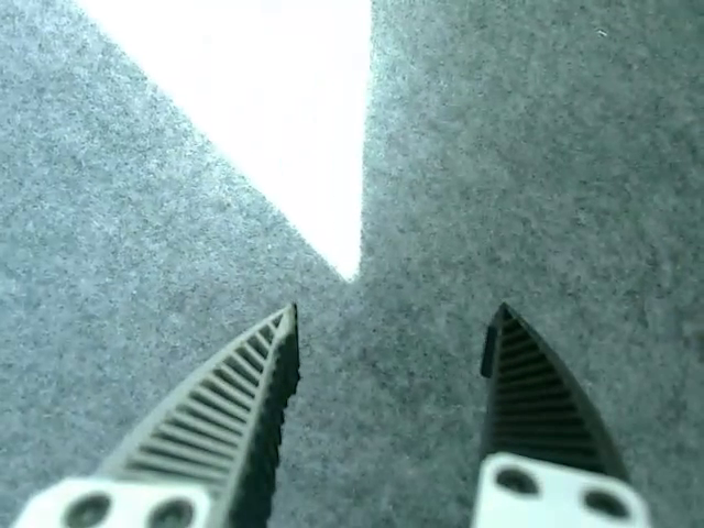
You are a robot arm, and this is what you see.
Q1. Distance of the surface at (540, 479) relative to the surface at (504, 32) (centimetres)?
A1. 26.0 centimeters

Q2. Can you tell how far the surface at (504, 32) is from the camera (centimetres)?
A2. 27.2 centimeters

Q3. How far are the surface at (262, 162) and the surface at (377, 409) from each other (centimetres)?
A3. 12.7 centimeters

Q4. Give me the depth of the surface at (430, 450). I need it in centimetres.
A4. 22.2 centimeters

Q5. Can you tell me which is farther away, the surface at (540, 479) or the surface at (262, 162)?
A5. the surface at (262, 162)

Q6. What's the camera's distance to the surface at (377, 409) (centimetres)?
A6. 22.2 centimeters

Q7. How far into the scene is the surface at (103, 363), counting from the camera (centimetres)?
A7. 20.8 centimeters

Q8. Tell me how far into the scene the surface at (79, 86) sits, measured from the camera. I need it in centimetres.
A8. 22.8 centimeters

